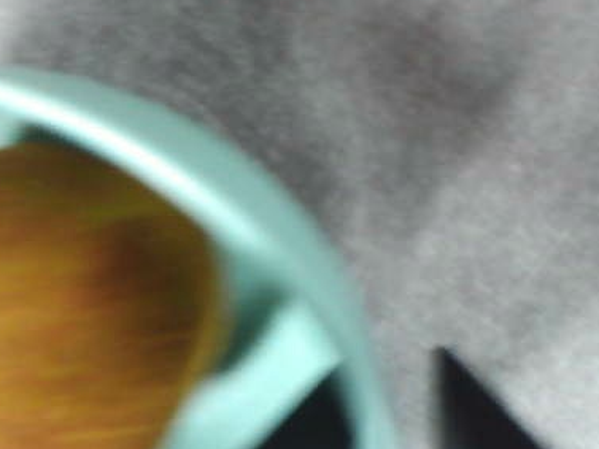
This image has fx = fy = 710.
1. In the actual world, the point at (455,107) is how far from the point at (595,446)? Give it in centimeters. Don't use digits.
eight centimetres
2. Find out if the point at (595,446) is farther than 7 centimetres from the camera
yes
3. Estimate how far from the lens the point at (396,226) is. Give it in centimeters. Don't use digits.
fourteen centimetres
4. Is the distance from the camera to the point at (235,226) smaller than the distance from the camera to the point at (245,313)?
yes
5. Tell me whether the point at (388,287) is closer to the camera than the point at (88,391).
no
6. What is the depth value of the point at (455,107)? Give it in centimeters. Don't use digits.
thirteen centimetres
